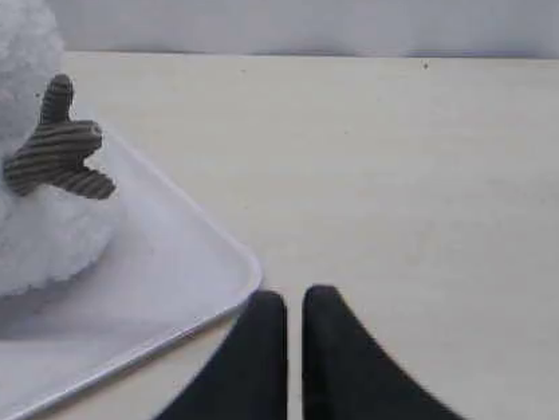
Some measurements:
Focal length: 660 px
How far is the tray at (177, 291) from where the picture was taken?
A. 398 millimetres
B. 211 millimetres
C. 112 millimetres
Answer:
A. 398 millimetres
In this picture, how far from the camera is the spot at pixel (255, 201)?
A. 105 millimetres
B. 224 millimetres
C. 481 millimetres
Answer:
C. 481 millimetres
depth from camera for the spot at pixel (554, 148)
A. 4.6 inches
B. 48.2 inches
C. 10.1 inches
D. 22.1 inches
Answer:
D. 22.1 inches
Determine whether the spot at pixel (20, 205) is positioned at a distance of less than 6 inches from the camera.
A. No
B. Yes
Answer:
A. No
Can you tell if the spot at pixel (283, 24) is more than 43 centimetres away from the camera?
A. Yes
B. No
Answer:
A. Yes
